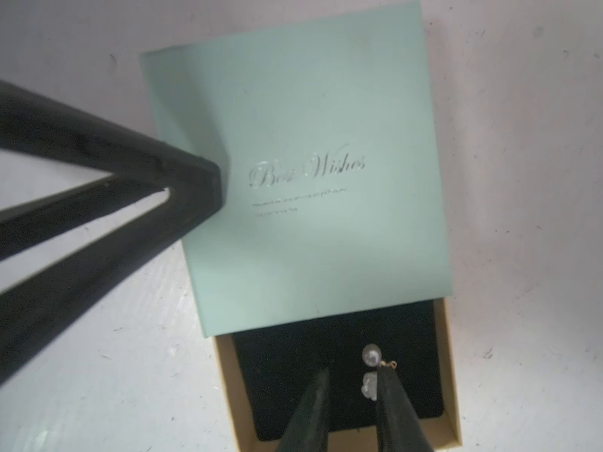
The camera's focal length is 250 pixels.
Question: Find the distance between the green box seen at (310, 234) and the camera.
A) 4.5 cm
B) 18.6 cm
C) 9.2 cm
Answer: C

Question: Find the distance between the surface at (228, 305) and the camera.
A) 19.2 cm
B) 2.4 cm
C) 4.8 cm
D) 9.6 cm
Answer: D

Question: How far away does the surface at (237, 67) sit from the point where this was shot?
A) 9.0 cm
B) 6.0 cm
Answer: A

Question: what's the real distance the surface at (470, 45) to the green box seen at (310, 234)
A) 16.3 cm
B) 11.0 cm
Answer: B

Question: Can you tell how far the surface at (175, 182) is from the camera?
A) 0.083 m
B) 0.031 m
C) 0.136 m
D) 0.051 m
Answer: A

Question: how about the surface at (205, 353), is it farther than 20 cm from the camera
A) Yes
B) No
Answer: B

